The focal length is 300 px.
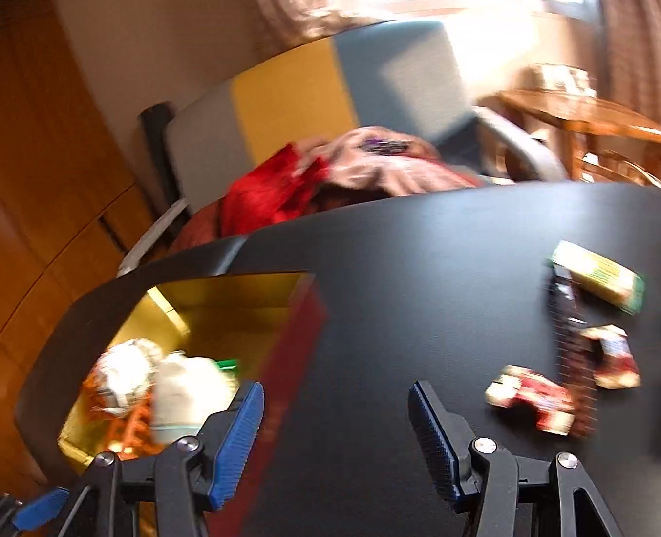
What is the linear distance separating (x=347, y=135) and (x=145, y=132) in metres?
1.04

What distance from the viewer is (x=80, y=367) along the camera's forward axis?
434 millimetres

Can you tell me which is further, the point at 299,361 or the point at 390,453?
the point at 299,361

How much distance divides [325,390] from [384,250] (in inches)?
7.48

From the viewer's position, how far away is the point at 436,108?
794 millimetres

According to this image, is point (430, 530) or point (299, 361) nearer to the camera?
point (430, 530)

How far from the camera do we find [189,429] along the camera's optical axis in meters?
0.18

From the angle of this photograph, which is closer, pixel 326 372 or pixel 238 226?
pixel 326 372

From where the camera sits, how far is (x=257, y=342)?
12.07 inches

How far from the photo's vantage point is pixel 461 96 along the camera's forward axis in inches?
29.80

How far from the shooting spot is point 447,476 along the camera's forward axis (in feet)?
0.20

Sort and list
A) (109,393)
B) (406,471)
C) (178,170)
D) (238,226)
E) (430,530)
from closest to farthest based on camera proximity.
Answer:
1. (430,530)
2. (406,471)
3. (109,393)
4. (238,226)
5. (178,170)

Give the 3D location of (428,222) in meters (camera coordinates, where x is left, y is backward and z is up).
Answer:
(-0.128, -0.379, 0.062)

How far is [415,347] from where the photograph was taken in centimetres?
24.2

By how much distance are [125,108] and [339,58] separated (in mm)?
1169

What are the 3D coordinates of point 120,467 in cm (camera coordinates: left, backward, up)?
(6.0, -5.5, -5.3)

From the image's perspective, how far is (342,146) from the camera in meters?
0.65

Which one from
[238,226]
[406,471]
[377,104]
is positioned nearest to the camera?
[406,471]

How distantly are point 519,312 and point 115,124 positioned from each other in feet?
6.16

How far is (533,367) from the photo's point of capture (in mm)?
186

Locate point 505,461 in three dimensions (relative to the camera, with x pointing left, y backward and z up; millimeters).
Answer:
(-47, -58, -50)

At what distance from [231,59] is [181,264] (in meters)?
0.99

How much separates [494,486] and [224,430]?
0.253ft
